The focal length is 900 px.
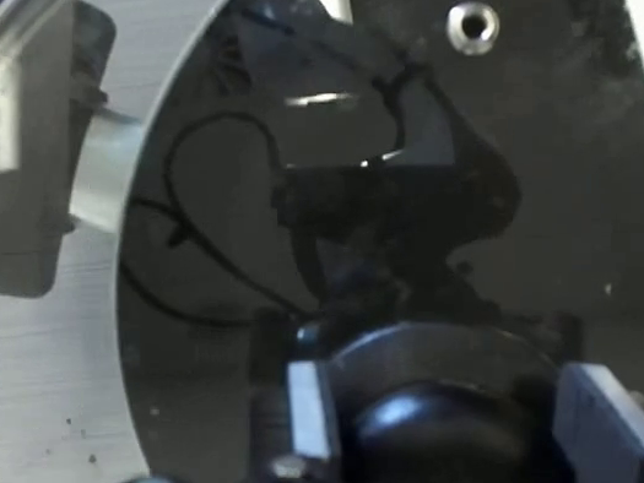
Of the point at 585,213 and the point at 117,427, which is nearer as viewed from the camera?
the point at 585,213

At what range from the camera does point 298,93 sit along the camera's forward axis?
20.1 centimetres

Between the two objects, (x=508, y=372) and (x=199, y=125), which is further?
(x=199, y=125)

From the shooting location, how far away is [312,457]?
0.127 m

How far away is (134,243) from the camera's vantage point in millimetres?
209

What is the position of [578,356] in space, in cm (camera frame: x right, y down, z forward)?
(5.8, 2.6, 20.5)

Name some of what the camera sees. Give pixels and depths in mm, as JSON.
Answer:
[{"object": "lid", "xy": [546, 185], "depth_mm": 201}]

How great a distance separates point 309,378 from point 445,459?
30mm

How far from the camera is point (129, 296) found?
0.688ft

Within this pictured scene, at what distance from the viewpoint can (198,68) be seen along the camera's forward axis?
0.667 ft

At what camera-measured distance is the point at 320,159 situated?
0.203 meters

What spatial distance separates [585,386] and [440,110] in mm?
71

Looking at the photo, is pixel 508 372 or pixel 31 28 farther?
pixel 31 28

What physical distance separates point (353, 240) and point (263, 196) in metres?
0.023

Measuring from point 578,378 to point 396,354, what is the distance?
35 millimetres

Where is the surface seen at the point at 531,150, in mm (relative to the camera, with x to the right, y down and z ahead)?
(45, -19, 200)

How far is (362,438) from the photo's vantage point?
163mm

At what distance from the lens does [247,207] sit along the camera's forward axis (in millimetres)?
205
